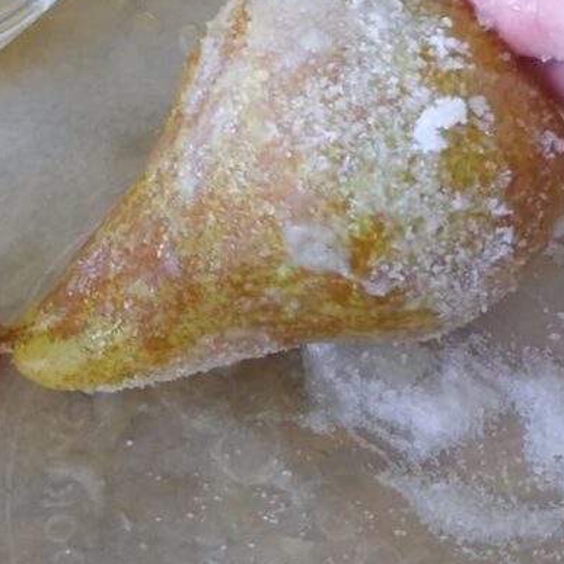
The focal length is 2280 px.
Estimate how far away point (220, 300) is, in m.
0.418
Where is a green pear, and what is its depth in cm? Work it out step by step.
Location: (312, 182)
Opposite edges: (21, 370), (509, 57)
Span in the image = sqrt((509 - 21)^2 + (370 - 57)^2) = 580 px
True span: about 10.5 cm
Depth = focal length * true span / span in the image = 2280 * 10.5 / 580 = 41.3 cm
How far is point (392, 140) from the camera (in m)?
0.403
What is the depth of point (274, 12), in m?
0.421
